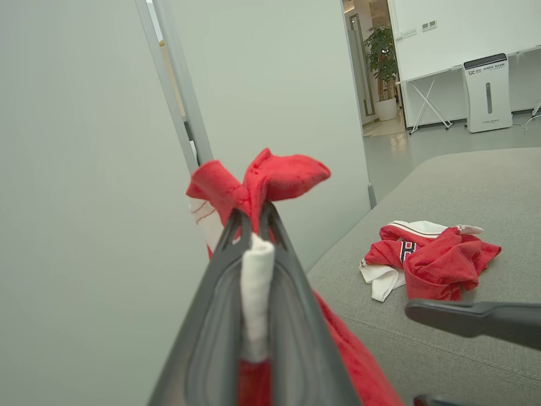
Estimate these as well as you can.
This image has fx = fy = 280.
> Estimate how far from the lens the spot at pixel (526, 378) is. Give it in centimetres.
Close to 32.6 cm.
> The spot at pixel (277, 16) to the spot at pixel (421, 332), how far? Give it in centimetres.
That's roughly 90.6 cm.
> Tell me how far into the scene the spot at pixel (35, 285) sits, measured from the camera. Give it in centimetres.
It's about 43.1 cm away.
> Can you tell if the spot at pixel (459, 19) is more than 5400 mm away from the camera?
No
